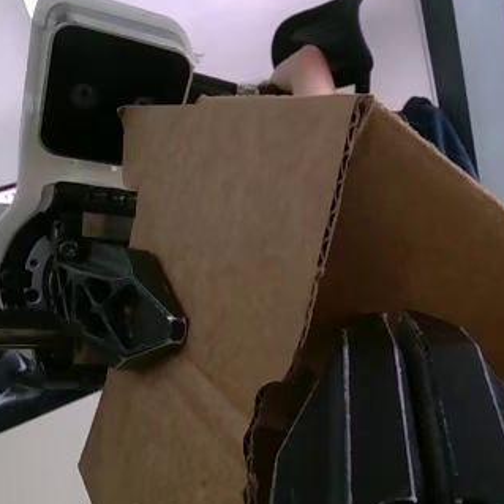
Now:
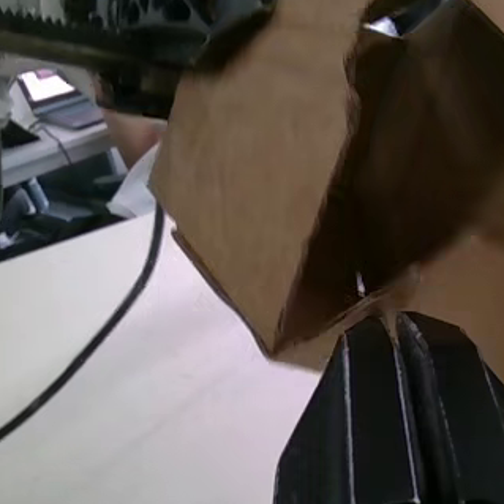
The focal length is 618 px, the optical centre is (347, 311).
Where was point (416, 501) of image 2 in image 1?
on the gripper
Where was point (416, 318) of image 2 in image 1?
on the gripper
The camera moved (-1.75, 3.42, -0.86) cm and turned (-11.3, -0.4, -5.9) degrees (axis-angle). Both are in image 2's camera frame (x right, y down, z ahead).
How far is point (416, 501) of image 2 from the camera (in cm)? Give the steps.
Match in image 1: it moves with the camera, so can't triangulate
Depth by eye ~ 6.1 cm
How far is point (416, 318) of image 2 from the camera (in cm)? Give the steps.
Match in image 1: it moves with the camera, so can't triangulate
Depth by eye ~ 9.0 cm
